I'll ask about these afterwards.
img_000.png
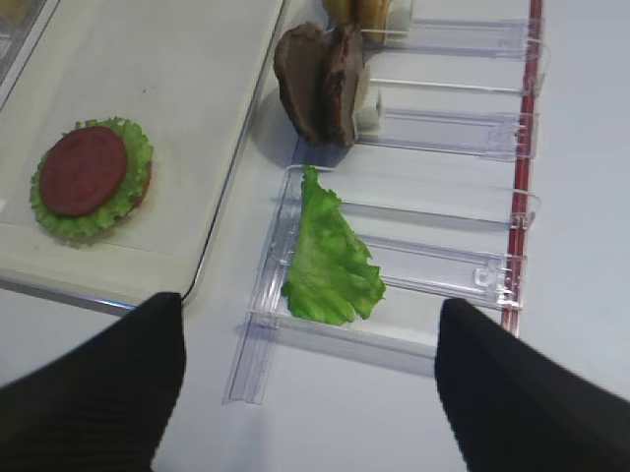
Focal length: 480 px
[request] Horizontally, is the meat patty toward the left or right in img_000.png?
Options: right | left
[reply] left
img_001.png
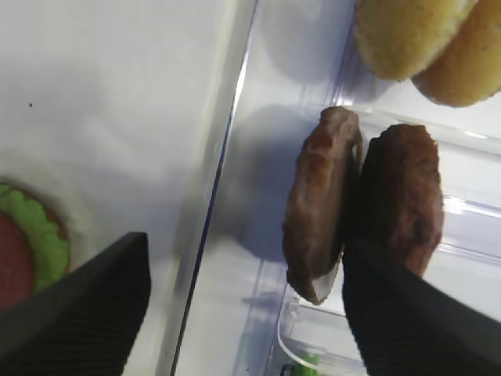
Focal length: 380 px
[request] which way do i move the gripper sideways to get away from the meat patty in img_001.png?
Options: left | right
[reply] left
